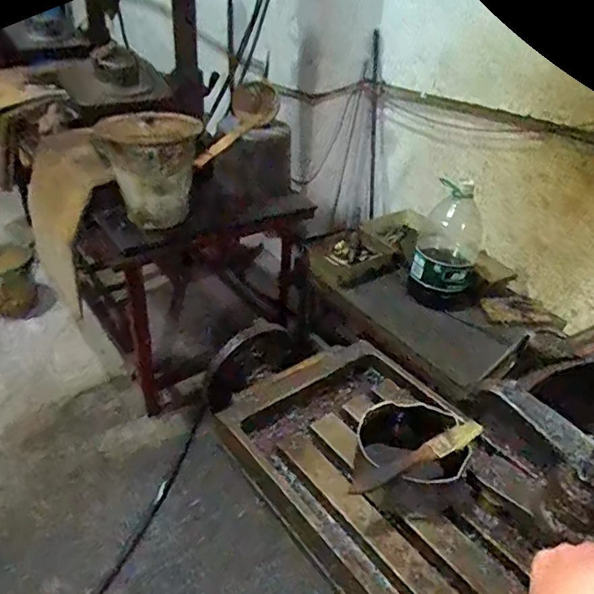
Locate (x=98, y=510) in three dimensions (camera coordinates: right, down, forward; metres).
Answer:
(-0.566, 0.610, 1.469)

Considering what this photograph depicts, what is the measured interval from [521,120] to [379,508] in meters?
1.430

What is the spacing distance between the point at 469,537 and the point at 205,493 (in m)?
1.065

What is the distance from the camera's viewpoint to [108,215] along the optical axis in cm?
140.4

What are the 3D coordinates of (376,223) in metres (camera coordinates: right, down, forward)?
(0.313, -0.289, 2.016)

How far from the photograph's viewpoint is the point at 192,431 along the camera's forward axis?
65.58 inches

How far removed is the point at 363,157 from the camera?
212.7 centimetres

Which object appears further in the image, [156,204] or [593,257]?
[593,257]

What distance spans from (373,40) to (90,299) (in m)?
1.456

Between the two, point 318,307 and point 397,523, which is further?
point 318,307

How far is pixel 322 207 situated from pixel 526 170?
84.5 cm

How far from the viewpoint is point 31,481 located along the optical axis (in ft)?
4.848

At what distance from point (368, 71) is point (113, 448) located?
1.638 metres

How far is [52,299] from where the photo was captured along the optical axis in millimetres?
1920

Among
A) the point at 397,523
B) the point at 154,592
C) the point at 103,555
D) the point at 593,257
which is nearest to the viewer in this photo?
the point at 397,523

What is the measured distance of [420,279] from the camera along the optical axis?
1511 millimetres

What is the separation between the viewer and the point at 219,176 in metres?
1.494

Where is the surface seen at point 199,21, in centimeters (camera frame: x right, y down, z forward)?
(-31.1, -88.0, 164.3)

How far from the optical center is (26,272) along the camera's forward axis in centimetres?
180.8

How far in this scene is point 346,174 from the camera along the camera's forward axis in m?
2.141

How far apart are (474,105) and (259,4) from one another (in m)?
1.202

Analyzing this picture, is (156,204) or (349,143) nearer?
(156,204)

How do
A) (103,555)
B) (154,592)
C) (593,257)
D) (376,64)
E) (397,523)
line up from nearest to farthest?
(397,523) → (154,592) → (103,555) → (593,257) → (376,64)
